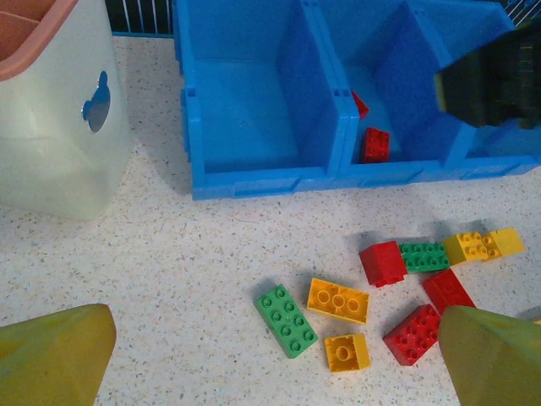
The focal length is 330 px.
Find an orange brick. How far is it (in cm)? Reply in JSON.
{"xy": [338, 301], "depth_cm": 33.9}
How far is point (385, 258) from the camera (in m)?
0.353
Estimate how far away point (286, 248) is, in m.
0.369
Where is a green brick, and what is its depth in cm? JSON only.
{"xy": [286, 320], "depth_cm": 31.6}
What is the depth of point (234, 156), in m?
0.402
